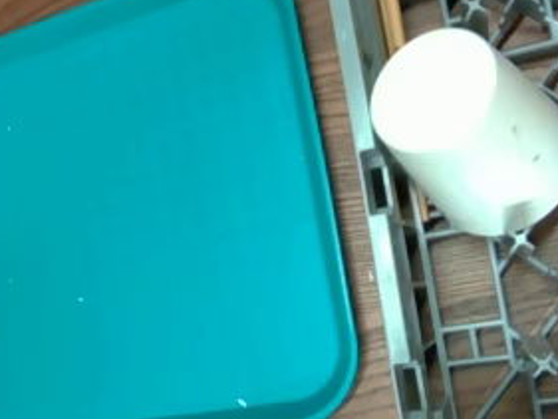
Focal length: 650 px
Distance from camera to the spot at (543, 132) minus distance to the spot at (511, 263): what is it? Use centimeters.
-7.4 cm.
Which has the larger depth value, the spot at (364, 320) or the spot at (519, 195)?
The spot at (364, 320) sits farther back.
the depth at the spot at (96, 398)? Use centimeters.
43.2 cm from the camera.
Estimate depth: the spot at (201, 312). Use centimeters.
Maybe 41.4 cm.
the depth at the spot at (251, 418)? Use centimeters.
Roughly 38.7 cm from the viewpoint.
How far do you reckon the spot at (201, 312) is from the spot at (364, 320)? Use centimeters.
roughly 10.6 cm
